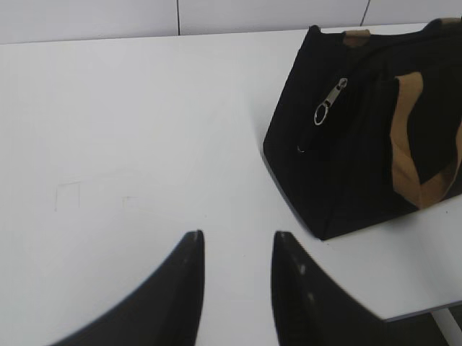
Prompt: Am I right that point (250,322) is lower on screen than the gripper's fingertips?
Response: yes

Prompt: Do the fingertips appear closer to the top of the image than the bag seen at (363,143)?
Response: no

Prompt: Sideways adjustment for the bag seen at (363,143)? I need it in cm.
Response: 10.9 cm to the right

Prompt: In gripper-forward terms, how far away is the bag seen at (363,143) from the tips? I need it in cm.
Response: 19.4 cm

